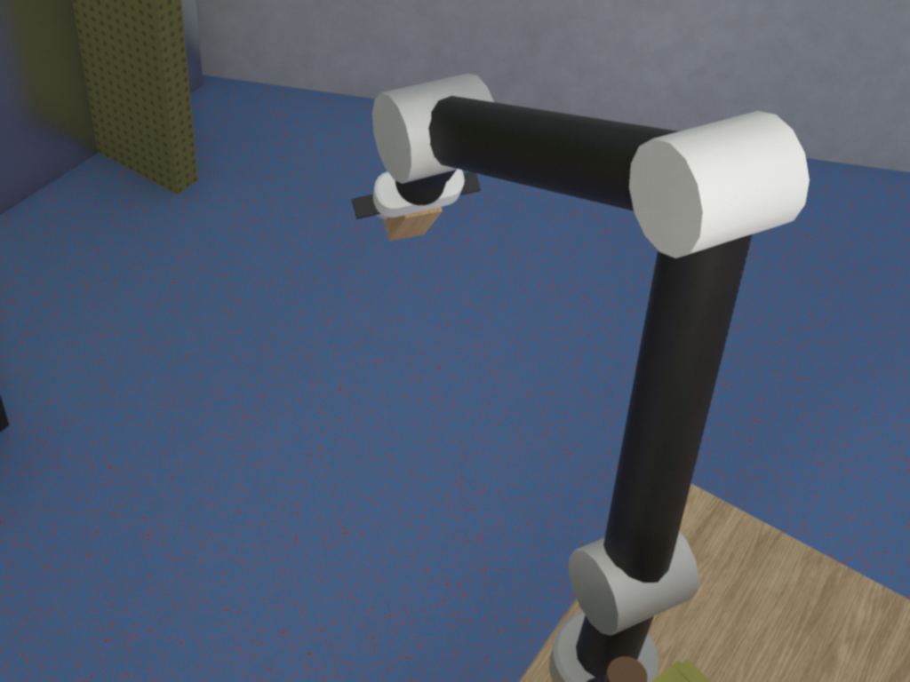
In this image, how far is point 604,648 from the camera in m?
1.028

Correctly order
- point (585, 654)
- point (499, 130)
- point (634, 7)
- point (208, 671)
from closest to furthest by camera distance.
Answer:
point (499, 130), point (585, 654), point (208, 671), point (634, 7)

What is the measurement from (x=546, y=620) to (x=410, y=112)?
4.804 ft

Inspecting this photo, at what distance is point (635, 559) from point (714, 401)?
68.65 inches

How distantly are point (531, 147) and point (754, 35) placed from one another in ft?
7.961

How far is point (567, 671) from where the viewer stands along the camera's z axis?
1.065 m

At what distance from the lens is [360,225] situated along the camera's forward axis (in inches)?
115.99

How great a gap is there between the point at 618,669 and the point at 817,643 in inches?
14.03

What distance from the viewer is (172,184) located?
2950mm

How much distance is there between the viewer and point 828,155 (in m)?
3.287

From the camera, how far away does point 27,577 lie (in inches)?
85.64

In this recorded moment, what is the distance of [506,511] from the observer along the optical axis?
236.8cm

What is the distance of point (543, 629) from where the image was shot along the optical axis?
2.187 m

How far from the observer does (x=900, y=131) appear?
320.5cm

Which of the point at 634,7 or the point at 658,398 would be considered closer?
the point at 658,398

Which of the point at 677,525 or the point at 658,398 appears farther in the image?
the point at 677,525

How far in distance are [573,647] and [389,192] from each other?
0.455 meters

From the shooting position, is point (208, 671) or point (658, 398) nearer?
point (658, 398)

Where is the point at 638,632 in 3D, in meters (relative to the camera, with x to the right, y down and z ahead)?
(0.157, 0.249, 1.007)

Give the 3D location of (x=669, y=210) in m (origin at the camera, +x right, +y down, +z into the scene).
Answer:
(0.131, -0.079, 0.719)

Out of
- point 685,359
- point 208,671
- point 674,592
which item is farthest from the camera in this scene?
point 208,671

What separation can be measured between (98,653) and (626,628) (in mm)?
1386

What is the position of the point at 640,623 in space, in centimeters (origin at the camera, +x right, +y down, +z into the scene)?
(15.6, 23.9, 99.6)
